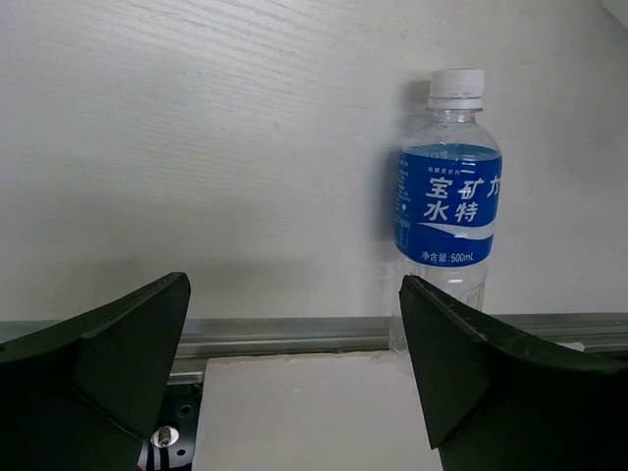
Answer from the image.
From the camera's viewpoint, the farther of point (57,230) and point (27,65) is point (57,230).
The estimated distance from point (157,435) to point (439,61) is 32 centimetres.
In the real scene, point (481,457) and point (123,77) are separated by 22 centimetres, point to point.
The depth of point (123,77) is 19 centimetres.
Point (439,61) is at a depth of 25 centimetres.
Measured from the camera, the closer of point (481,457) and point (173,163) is point (481,457).
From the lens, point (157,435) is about 27 centimetres away.
